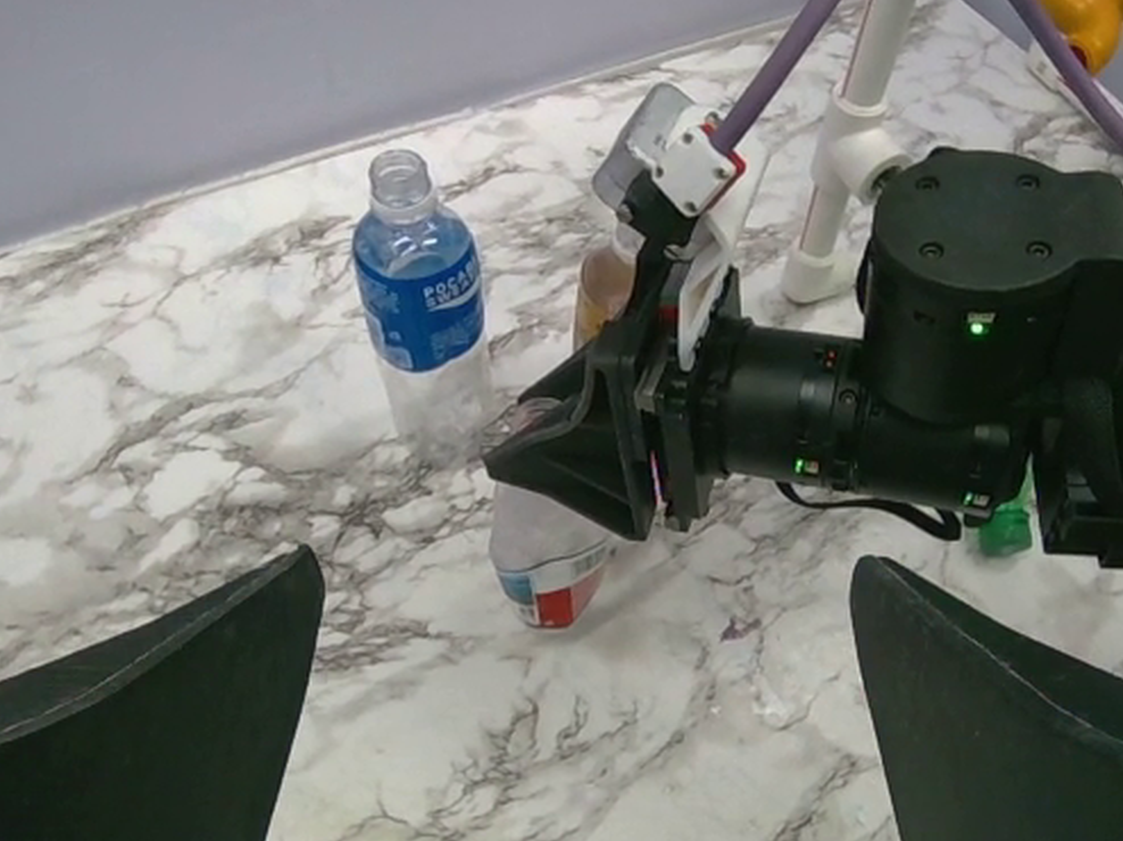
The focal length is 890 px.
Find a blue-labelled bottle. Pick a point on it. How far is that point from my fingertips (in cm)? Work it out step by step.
Where the fingertips would meet: pixel (585, 574), depth ≈ 14.9 cm
Blue-labelled bottle: pixel (419, 269), depth ≈ 43.6 cm
Ahead = object depth − fingertip depth = 43.6 − 14.9 = 28.7 cm
Right of the fingertips ≈ -9.4 cm
Down from the fingertips ≈ -11.3 cm
Total distance = √(ahead² + right² + down²) = √(28.7² + (-9.4)² + (-11.3)²) = 32.2 cm
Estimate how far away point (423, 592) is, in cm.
52.6
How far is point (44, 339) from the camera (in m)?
0.60
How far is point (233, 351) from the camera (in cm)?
61.0
